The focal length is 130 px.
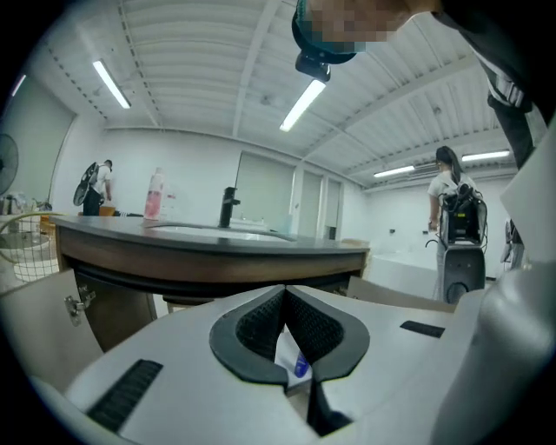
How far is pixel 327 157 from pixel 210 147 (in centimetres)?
300.2

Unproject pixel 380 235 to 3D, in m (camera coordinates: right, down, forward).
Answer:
(3.442, 0.488, 3.834)

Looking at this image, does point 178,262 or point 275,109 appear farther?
point 275,109

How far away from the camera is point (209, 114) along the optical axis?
1998 millimetres

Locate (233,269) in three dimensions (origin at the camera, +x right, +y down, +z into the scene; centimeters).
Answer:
(-7.2, 7.3, 18.6)

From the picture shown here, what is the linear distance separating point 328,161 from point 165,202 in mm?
4130

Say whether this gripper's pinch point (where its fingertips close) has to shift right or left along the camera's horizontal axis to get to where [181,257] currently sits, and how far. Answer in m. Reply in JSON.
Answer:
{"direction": "left", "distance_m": 0.147}

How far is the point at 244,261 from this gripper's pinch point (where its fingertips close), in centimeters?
10.3

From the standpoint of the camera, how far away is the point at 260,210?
3.135 metres

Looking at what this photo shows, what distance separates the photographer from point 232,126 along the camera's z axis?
95.24 inches

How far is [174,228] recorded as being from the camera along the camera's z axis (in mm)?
401

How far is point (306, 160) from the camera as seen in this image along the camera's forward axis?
336.9cm

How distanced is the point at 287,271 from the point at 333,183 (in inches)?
172.00

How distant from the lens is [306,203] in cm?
360.0

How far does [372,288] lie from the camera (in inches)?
10.90

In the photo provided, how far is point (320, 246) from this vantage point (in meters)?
0.277

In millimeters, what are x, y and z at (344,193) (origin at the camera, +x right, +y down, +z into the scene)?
(2119, -942, 4033)

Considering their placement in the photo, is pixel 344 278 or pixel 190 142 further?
pixel 190 142

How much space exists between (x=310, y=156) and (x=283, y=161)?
2.465 ft

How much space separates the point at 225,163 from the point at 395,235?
5.280 meters

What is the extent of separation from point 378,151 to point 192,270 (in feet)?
12.556

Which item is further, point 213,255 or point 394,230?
point 394,230

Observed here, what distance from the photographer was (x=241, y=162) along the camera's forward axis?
2932 mm

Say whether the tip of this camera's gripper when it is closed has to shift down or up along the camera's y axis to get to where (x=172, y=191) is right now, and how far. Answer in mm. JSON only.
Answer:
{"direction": "up", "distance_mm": 628}

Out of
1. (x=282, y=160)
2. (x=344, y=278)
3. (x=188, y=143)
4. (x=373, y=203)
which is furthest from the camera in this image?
(x=373, y=203)

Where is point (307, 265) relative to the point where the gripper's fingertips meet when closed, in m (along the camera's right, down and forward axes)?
(0.045, 0.031, 0.132)

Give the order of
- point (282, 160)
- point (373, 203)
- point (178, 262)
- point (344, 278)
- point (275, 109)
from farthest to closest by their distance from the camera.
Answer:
point (373, 203) > point (282, 160) > point (275, 109) > point (344, 278) > point (178, 262)
